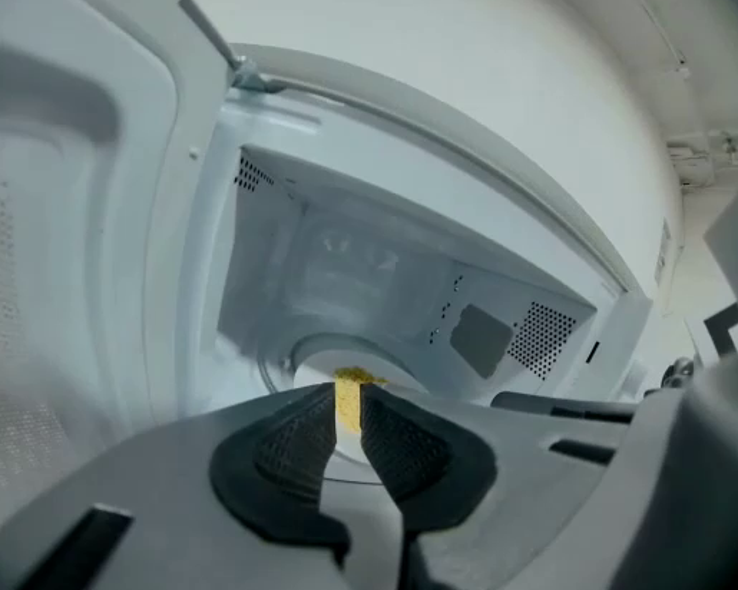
Q1. From where the camera is, is the point at (430,191) the more distant one compared to the point at (529,307)? Reply YES or NO.
A1. NO

Q2. Say the depth of the point at (363,175). Use m.
A2. 0.087

Q3. I'm trying to tell which is farther from the camera, the point at (387,173) or the point at (178,161).
A3. point at (387,173)

